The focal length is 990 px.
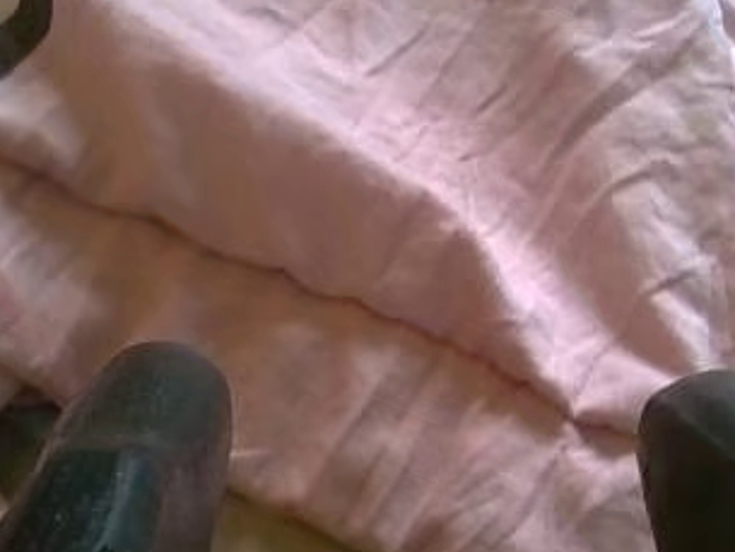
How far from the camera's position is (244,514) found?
0.793ft

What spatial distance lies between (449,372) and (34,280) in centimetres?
10.5

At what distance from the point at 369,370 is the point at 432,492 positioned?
0.035 meters

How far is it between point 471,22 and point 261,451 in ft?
0.502

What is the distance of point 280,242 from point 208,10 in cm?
8.0

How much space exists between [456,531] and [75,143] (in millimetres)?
134

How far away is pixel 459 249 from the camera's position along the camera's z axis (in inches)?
9.75

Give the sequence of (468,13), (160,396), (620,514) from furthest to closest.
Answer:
(468,13) → (620,514) → (160,396)

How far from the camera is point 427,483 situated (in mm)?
236

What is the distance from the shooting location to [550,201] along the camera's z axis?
275 millimetres

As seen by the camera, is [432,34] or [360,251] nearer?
[360,251]

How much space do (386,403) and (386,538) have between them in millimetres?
33

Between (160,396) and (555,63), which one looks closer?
(160,396)

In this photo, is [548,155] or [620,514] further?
[548,155]

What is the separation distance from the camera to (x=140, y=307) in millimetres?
245

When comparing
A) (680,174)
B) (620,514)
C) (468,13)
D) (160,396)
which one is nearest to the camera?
(160,396)

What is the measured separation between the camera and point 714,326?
0.255 meters

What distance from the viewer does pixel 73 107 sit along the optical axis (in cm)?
24.4

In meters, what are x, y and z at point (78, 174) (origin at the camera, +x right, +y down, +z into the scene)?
(-0.072, -0.025, 0.243)

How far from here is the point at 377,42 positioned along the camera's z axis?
308 mm

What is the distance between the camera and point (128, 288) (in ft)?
0.804

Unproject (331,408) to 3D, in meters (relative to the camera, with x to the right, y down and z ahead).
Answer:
(-0.009, 0.034, 0.242)

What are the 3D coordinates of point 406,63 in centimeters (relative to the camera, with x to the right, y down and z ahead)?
(1.2, -6.5, 30.4)
